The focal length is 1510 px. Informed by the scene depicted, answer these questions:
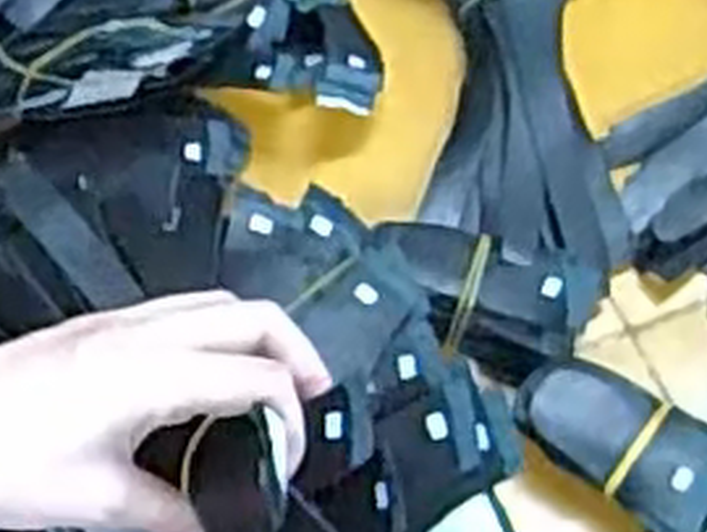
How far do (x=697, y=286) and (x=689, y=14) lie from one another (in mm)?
126

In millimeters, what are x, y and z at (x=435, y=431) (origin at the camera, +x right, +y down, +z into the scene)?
(27, 53, 484)

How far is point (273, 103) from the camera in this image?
2.069 feet

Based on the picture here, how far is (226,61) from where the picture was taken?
24.07 inches

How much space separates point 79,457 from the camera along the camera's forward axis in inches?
17.64

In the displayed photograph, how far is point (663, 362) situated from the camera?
0.586m

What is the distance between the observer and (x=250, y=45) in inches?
24.52

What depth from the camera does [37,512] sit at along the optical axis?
0.453 meters

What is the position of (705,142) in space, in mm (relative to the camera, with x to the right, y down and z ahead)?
(142, -49, 615)

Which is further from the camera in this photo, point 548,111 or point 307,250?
point 548,111

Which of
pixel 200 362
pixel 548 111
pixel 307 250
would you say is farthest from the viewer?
pixel 548 111

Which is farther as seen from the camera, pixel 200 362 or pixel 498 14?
pixel 498 14

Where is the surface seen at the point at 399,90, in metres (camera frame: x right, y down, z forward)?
(0.019, -0.072, 0.628)

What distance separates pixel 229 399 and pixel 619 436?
0.164m

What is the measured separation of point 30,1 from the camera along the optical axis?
62.1cm

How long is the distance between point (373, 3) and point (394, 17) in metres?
0.011

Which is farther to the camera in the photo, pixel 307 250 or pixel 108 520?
pixel 307 250

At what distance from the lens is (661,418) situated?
547 millimetres

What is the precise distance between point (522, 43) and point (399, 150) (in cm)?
6.8

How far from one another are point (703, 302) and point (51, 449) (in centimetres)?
27.6

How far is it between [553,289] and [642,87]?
0.118 metres

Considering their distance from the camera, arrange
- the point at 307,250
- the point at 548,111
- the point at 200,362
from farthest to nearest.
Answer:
the point at 548,111
the point at 307,250
the point at 200,362

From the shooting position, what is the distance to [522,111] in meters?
0.630
